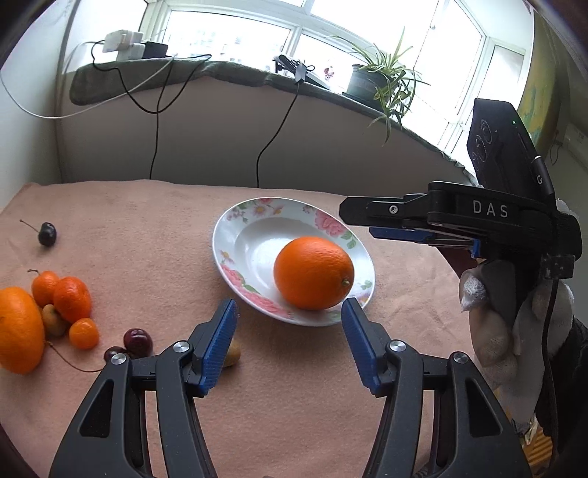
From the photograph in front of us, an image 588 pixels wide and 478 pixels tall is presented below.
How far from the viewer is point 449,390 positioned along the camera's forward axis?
4.8 centimetres

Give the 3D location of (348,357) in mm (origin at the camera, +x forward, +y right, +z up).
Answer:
(184, 54, -103)

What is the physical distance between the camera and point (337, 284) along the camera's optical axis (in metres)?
0.17

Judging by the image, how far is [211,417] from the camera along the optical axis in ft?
0.38

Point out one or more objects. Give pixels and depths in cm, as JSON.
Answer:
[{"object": "orange", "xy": [313, 277], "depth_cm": 16.9}]

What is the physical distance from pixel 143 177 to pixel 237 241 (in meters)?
0.33

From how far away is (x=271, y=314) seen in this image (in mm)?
167

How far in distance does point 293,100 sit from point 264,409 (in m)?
0.50

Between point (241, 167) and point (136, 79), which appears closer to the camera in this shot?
point (136, 79)

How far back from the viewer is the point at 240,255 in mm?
225

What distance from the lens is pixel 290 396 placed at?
145mm

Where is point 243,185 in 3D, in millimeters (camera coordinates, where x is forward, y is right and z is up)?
(495, -104, 134)

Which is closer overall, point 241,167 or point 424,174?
point 241,167

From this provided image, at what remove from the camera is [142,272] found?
185 mm

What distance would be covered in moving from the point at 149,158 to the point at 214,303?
1.197 ft

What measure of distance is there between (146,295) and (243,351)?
0.330ft

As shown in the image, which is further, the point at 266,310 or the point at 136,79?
the point at 136,79

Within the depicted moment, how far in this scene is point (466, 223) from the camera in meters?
0.08
